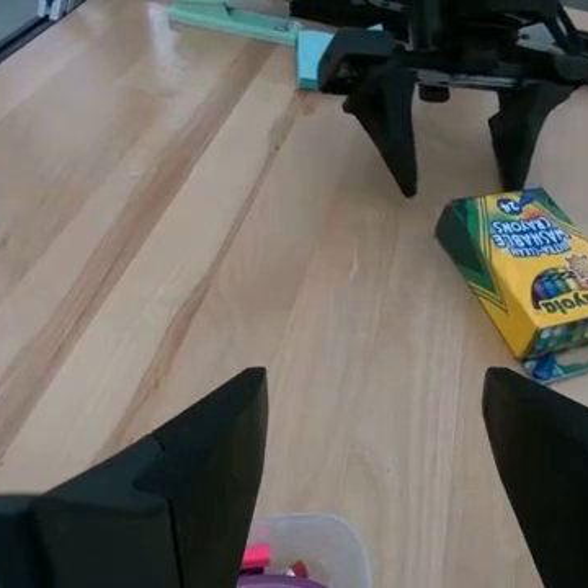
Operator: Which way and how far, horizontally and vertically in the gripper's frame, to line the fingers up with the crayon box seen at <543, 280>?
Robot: 10.4 centimetres to the right / 3.4 centimetres down
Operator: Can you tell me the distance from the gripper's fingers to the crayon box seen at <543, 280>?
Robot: 20.2 centimetres
